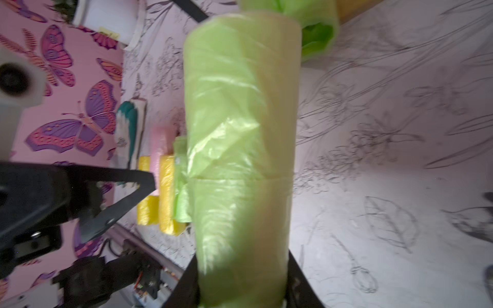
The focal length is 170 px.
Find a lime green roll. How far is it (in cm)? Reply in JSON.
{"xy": [242, 50], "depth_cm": 6.0}
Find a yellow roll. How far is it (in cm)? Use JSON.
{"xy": [170, 226], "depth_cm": 31.0}
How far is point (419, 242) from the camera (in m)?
0.15
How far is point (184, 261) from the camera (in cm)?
34.2
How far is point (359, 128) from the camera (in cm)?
17.9
